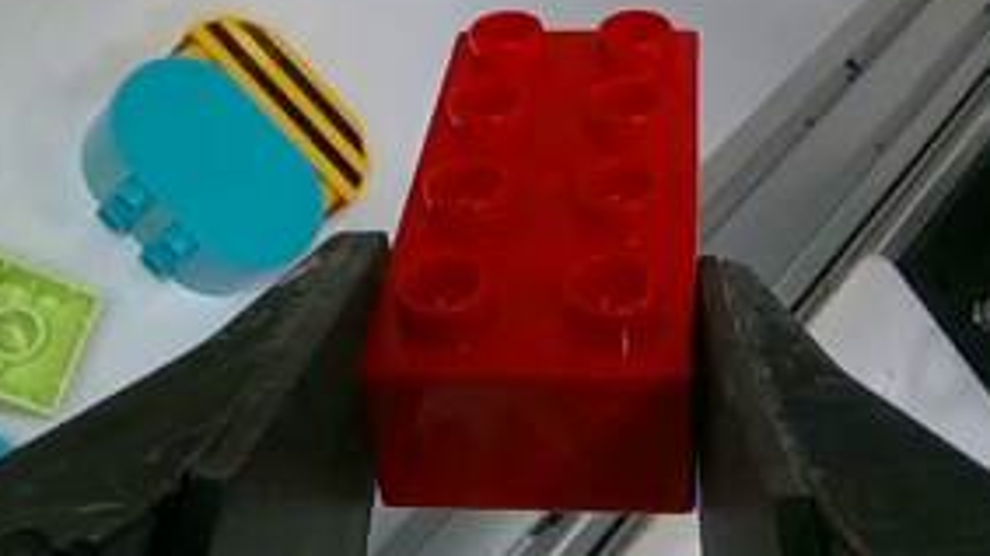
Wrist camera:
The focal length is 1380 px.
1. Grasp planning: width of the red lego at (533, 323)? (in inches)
1.2 inches.
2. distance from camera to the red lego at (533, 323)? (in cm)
13.1 centimetres.
